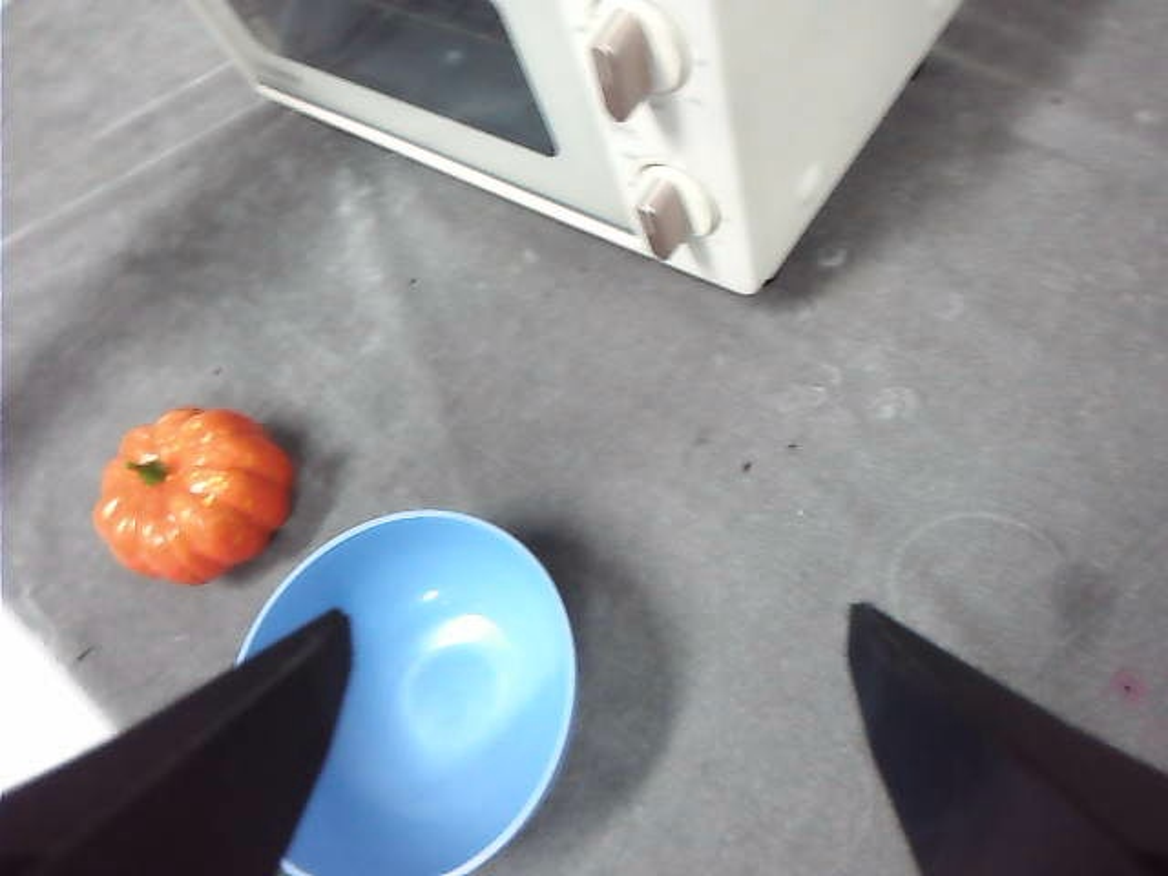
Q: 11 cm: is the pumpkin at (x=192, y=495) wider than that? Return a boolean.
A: False
